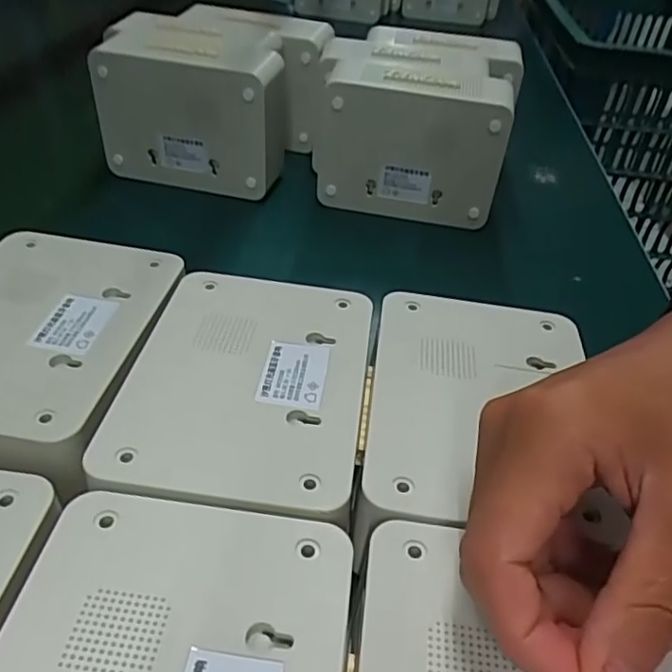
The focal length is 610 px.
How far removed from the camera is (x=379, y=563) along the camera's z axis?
0.212 meters

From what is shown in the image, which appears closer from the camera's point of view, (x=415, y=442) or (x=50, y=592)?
(x=50, y=592)

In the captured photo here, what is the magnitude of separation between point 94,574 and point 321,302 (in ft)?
0.559

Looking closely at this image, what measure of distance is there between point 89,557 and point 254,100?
1.145 ft

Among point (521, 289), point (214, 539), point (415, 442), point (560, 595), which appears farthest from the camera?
point (521, 289)

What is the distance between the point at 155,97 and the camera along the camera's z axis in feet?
1.520

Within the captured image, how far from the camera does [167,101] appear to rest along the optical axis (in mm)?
463

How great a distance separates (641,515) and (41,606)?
0.182 metres

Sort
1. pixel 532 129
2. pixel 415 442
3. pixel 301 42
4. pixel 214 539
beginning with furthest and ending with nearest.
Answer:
pixel 532 129, pixel 301 42, pixel 415 442, pixel 214 539

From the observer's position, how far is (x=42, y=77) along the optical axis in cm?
114.8

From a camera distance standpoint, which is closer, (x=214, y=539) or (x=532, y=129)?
(x=214, y=539)

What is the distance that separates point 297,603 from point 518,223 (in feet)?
1.499

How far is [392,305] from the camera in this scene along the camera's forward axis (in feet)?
1.059

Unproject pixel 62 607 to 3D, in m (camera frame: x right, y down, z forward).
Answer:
(-0.085, 0.085, 0.192)

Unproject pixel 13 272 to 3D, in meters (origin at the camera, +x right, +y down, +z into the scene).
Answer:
(-0.167, -0.033, 0.319)

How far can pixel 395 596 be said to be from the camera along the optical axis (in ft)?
0.667

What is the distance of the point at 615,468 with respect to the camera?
0.171 metres

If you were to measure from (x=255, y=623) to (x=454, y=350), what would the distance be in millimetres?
161

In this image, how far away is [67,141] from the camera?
4.057 feet

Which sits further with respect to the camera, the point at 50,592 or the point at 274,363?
the point at 274,363

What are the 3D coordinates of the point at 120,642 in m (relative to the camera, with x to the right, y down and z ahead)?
(-0.065, 0.092, 0.185)

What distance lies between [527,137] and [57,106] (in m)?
0.984

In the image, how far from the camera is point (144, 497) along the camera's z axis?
224 mm
